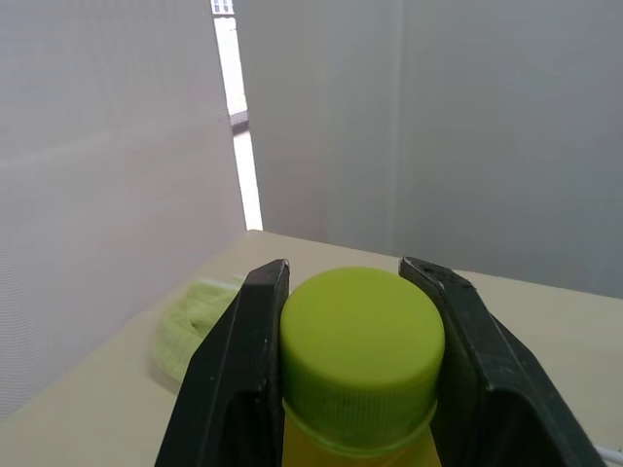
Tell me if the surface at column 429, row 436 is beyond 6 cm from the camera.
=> Yes.
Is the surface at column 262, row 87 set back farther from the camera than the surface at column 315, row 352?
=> Yes.
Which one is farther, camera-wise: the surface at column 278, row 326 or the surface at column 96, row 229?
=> surface at column 96, row 229
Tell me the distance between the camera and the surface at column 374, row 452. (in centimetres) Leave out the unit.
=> 6.7
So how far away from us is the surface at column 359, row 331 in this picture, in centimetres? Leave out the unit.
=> 6.8
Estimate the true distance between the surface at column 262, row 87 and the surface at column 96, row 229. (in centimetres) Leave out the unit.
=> 42.4
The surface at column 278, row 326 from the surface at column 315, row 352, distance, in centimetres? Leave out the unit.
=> 1.0
